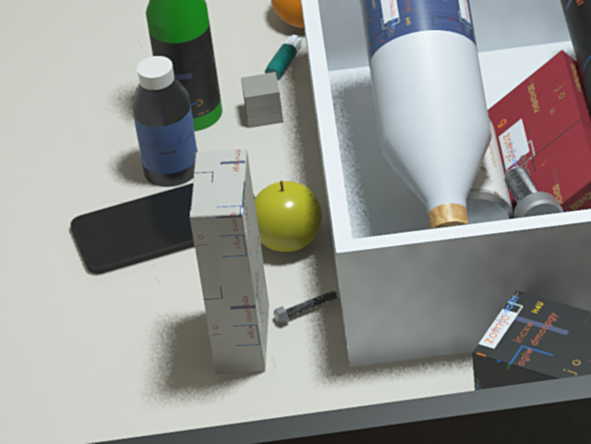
[request] Which is the more distant of the box at x=230, y=260 and the block at x=262, y=100?
[reply] the block
[request] What depth would a depth sensor at the camera report for the plug at x=283, y=56? A rough figure will do. Say it as you would aloud.
[reply] two hundred twenty-six centimetres
[request] Estimate depth: pixel x=341, y=183. A rough figure will do. Say it as you would aloud.
[reply] one hundred ninety-four centimetres
[request] How far from the camera would you say the bottle at x=163, y=124 is? A rough figure will do. Say it as you would aloud.
[reply] two hundred eleven centimetres
